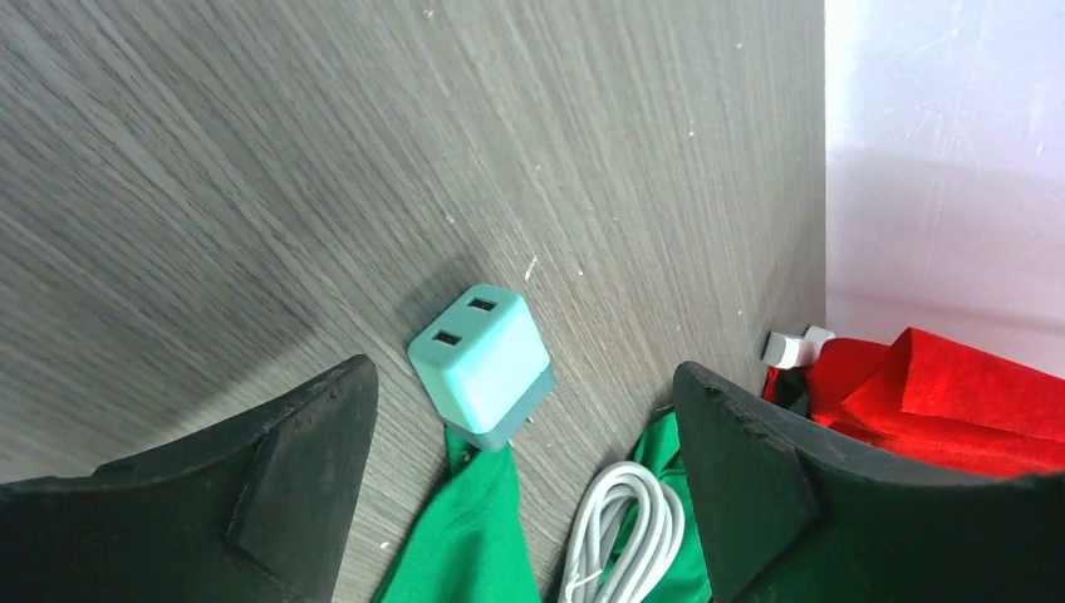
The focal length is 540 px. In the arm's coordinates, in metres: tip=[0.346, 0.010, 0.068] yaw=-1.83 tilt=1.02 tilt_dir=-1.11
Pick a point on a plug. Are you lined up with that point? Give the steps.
Plug: pixel (479, 352)
Going straight down, the gripper lands at: (429, 339)
Offset right in the image: about 0.010 m
Offset up in the image: about -0.005 m
Image right, in the arm's axes = (cos(yaw), sin(yaw)) = (cos(-1.83), sin(-1.83)) = (-0.256, -0.967)
Image up, in the arm's axes = (-sin(yaw), cos(yaw)) = (0.967, -0.256)
Move = offset right * image right + offset up * image up = 0.010 * (-0.256, -0.967) + (-0.005) * (0.967, -0.256) = (-0.007, -0.008) m
Goal = tip + move = (0.346, 0.010) + (-0.007, -0.008) = (0.339, 0.002) m
Length of the move = sqrt((-0.007)^2 + (-0.008)^2) = 0.011 m
Lined up (within 0.02 m)? 0.011 < 0.02, so yes
